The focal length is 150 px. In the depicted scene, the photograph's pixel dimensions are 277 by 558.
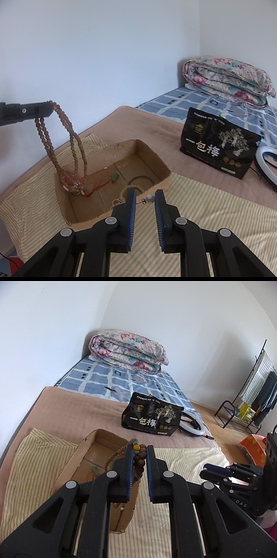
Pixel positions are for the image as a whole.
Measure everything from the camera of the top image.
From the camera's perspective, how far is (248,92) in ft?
2.640

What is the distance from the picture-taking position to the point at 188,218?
0.278 m

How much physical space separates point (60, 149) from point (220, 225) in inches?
22.37

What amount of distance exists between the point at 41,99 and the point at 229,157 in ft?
2.072

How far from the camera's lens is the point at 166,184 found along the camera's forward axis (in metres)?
0.325

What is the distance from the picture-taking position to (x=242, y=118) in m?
0.709

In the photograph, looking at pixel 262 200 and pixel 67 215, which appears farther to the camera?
pixel 262 200

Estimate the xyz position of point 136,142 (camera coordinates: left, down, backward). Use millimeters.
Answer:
(6, 11, -427)

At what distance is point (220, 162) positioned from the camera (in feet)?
1.227

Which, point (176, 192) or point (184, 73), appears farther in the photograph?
point (184, 73)

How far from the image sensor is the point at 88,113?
0.608 m

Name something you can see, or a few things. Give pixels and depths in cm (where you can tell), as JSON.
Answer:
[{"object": "small pearl earring", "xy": [149, 198]}, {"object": "cardboard box", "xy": [160, 166], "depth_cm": 35.4}, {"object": "wooden bead necklace", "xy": [63, 141]}]

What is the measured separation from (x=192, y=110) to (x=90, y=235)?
41.3 cm

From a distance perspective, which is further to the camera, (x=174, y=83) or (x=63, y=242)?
(x=174, y=83)

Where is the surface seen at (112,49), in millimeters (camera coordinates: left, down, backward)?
(120, -403, -561)

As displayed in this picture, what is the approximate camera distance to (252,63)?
0.947 meters

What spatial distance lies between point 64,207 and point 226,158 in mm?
437

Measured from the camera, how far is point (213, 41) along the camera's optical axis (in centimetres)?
109.4
